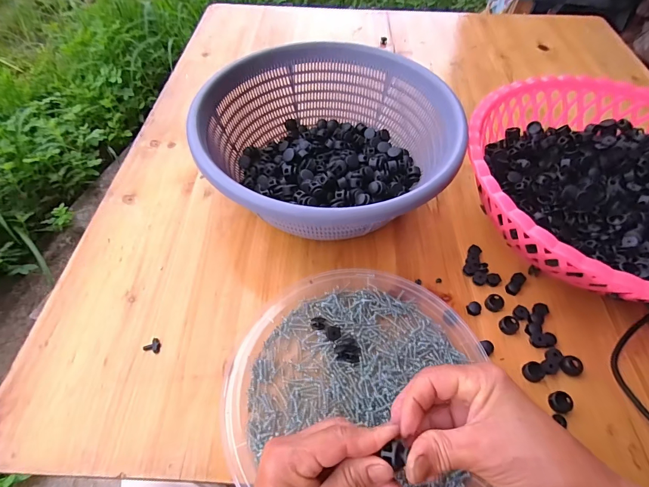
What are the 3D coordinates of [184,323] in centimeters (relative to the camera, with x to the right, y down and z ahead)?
(-14.1, 8.0, 34.7)

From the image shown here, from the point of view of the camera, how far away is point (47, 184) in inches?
63.05

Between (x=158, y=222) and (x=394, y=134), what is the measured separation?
32.8 centimetres

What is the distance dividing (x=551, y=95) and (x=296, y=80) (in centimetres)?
33.0

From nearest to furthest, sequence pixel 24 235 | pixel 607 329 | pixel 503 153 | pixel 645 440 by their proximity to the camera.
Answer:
pixel 645 440 < pixel 607 329 < pixel 503 153 < pixel 24 235

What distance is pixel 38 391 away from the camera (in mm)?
310

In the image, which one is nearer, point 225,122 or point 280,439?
point 280,439

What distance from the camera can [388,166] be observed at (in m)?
0.415

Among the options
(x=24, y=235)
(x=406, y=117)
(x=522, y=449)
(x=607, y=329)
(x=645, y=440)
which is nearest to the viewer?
(x=522, y=449)

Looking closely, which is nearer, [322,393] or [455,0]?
[322,393]

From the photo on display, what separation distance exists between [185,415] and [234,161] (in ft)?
0.928

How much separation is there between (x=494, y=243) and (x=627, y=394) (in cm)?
18.1

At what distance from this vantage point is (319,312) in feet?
1.142

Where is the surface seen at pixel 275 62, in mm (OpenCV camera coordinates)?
(-62, -230, 438)

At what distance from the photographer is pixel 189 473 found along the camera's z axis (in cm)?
27.7

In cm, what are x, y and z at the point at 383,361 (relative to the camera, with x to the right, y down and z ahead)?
(5.5, 11.1, 32.1)

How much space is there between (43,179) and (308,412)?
185.6 centimetres

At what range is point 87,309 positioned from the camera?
0.354 metres

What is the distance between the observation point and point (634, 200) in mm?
379

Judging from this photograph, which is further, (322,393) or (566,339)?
(566,339)

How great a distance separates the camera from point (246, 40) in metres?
0.673

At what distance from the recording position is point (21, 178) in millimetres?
1478

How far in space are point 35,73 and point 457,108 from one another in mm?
2590
